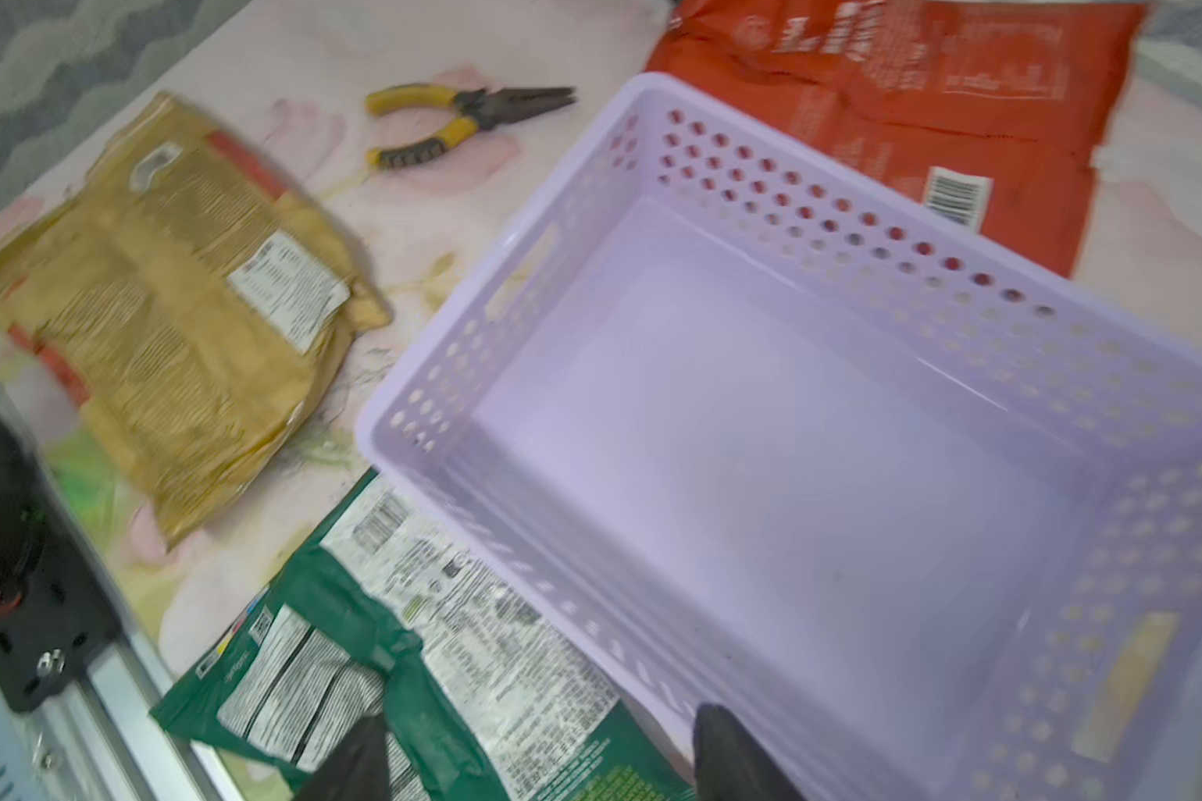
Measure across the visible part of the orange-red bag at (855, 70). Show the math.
True size ~ 27.4 cm
Opposite edges: (671, 19), (1100, 139)
Size in pixels = sqrt((1100 - 671)**2 + (139 - 19)**2) = 445 px
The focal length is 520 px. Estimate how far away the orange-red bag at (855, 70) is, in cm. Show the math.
Depth = focal length * true size / size in pixels = 520 * 27.4 / 445 = 32.0 cm
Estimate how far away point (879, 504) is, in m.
0.296
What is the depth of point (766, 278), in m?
0.339
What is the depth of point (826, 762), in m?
0.267
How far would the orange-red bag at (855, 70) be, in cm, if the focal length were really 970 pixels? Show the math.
Depth = focal length * true size / size in pixels = 970 * 27.4 / 445 = 59.7 cm
